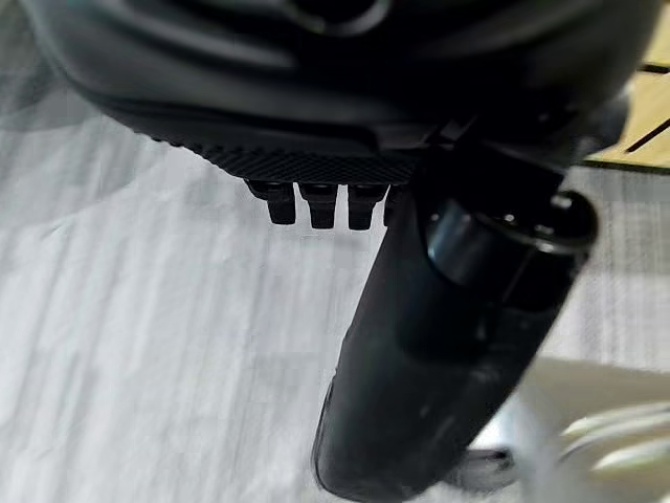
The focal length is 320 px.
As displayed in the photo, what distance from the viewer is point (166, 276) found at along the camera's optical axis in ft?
2.25

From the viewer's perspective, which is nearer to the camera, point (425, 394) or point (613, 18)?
point (613, 18)

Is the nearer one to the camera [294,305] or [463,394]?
[463,394]

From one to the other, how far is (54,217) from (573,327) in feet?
3.80

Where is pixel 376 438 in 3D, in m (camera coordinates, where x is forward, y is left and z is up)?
(0.078, -0.006, -0.042)

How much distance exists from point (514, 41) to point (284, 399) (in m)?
0.65

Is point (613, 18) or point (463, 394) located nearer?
point (613, 18)

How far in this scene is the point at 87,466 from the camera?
60.8cm

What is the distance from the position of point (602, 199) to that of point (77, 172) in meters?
1.20

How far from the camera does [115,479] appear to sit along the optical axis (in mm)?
600

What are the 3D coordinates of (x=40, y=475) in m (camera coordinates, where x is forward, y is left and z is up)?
(0.609, 0.611, -0.408)

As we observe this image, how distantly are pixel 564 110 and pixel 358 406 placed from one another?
2.79 inches

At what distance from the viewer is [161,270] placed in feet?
2.27

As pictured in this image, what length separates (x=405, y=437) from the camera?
7.4 cm

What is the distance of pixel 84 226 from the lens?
0.74 m

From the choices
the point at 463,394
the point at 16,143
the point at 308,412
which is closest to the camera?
the point at 463,394

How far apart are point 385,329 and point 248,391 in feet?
2.09

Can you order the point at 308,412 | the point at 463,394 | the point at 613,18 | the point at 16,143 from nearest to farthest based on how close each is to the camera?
the point at 613,18 < the point at 463,394 < the point at 308,412 < the point at 16,143

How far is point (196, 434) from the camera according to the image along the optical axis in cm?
60.8

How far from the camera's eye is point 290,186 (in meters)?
0.12

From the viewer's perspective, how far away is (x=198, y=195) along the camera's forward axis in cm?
72.8

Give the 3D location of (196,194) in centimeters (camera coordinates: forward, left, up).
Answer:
(73.0, 35.7, 16.3)

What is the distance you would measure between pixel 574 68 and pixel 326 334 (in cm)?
61.7
